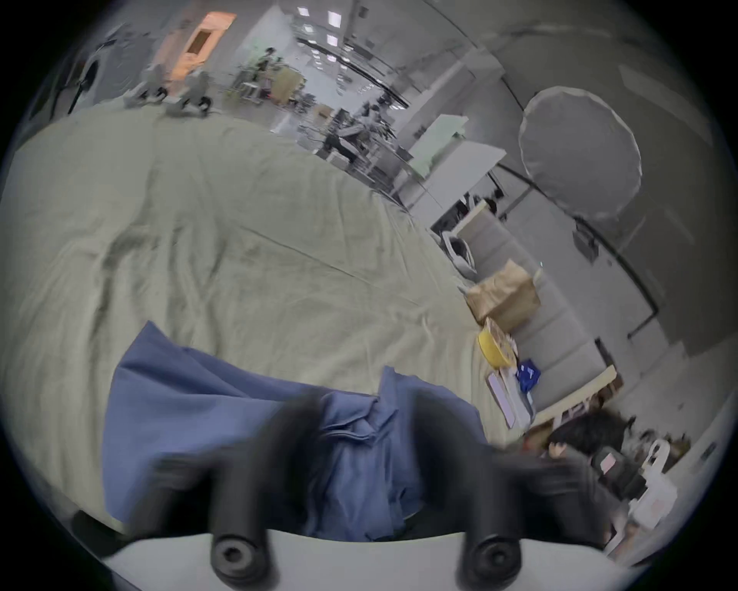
[request] When you look at this photo, can you tell me which of the two, the spot at (419, 285) or the spot at (387, 468), is positioned farther away from the camera that took it? Answer in JSON.
[reply] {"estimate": "spot at (419, 285)"}
[request] How far from the spot at (503, 278) is the spot at (423, 155), in cm? Answer in JSON.
[reply] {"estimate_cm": 380.2}
[request] i need the depth for the spot at (423, 155)
Use cm. Answer in JSON.
[reply] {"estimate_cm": 343.1}
